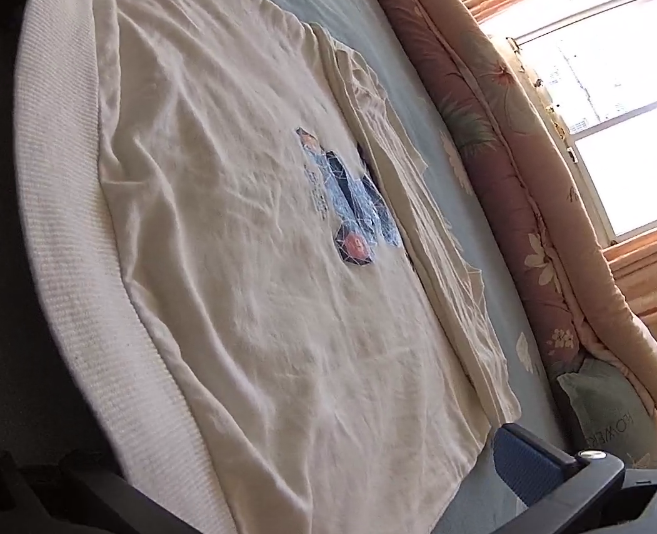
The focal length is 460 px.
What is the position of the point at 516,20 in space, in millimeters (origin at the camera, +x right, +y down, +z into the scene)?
(1109, -1535, 2390)

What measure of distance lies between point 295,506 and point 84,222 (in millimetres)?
122

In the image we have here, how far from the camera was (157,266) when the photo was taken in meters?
0.157

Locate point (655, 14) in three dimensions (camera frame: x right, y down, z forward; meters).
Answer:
(2.027, -1.692, 2.091)

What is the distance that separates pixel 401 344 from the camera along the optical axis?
30.6 centimetres

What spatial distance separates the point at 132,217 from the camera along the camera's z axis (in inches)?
6.02

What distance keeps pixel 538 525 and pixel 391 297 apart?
0.264 m

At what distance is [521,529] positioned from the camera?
57 millimetres

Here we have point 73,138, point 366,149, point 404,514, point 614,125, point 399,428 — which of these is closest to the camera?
point 73,138

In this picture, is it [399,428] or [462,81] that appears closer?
[399,428]

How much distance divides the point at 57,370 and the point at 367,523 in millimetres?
156

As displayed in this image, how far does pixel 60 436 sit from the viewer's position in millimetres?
105

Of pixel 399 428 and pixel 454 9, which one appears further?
pixel 454 9

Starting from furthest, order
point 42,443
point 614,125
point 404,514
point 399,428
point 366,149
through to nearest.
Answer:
point 614,125, point 366,149, point 399,428, point 404,514, point 42,443

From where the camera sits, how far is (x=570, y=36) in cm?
238.3

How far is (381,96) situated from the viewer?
0.558 meters

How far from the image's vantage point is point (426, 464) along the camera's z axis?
0.876ft

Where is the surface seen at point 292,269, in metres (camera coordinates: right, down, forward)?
(-0.018, 0.001, 0.236)

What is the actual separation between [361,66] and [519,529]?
569 millimetres

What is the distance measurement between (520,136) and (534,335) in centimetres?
46.1

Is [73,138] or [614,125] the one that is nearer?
[73,138]

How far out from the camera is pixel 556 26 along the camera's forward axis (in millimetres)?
2394

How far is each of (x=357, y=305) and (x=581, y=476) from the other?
0.209 metres
